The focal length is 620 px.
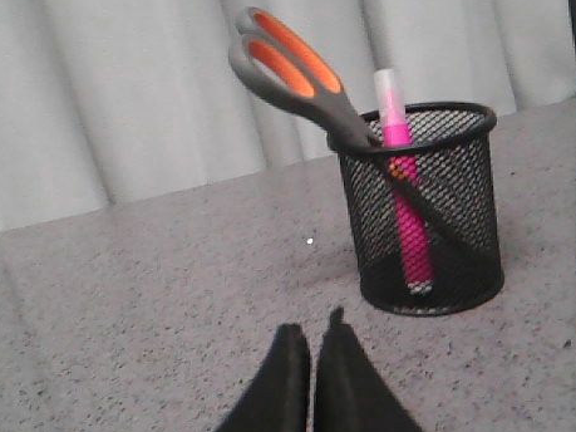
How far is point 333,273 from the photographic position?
38.8 centimetres

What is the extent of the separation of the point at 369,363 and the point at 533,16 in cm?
67.8

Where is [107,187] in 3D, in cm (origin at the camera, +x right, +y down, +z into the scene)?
(-17.9, -2.8, 62.5)

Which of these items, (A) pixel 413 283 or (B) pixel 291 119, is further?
(B) pixel 291 119

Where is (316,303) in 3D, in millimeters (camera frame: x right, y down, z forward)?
(17, 50, 356)

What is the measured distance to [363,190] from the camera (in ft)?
1.013

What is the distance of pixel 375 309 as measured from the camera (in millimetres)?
336

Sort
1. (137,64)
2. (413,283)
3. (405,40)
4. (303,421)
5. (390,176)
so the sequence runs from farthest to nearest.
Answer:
(405,40), (137,64), (413,283), (390,176), (303,421)

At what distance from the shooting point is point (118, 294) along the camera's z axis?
42.5 cm

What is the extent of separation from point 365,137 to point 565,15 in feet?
1.578

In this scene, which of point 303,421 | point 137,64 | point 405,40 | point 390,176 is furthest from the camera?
point 405,40

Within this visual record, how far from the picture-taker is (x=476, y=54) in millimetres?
626

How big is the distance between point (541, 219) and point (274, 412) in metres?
0.365

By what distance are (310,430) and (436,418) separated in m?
0.099

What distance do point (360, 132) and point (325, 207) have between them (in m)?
0.182

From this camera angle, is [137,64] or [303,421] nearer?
[303,421]

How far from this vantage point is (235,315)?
0.364m

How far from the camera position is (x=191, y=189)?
624 millimetres

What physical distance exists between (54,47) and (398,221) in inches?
15.93

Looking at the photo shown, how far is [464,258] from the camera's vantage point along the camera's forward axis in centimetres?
31.1

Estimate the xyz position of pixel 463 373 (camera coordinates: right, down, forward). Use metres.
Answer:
(0.077, 0.069, 0.272)

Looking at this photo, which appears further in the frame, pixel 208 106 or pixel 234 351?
pixel 208 106

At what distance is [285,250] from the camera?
0.437m
